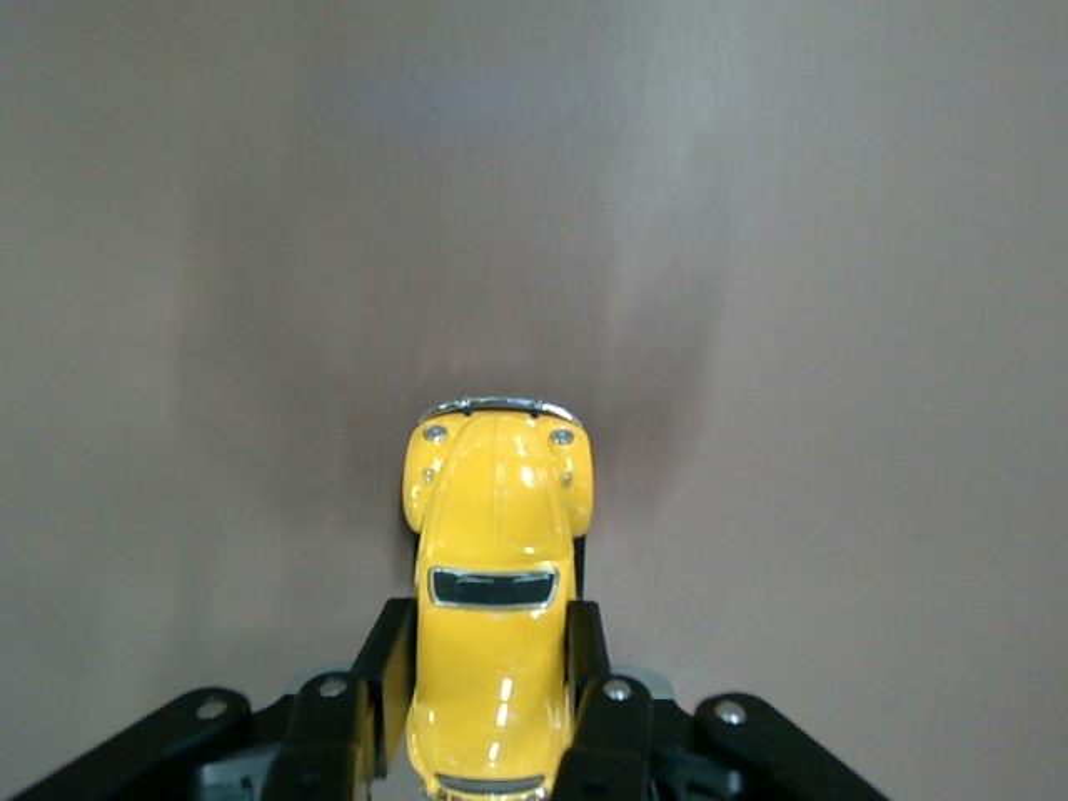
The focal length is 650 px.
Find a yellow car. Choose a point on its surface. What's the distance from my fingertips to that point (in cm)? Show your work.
Where the fingertips would meet: at (495, 638), depth ≈ 16.4 cm
Yellow car: at (496, 584), depth ≈ 14.1 cm
Forward = object depth - fingertip depth = 14.1 - 16.4 = -2.3 cm
Right of the fingertips ≈ 0.2 cm
Down from the fingertips ≈ -2.0 cm
Straight-line distance = √(forward² + right² + down²) = √((-2.3)² + 0.2² + (-2.0)²) = 3.1 cm
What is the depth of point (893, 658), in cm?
18.1
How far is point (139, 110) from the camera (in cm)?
15.8
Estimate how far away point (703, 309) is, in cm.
16.8
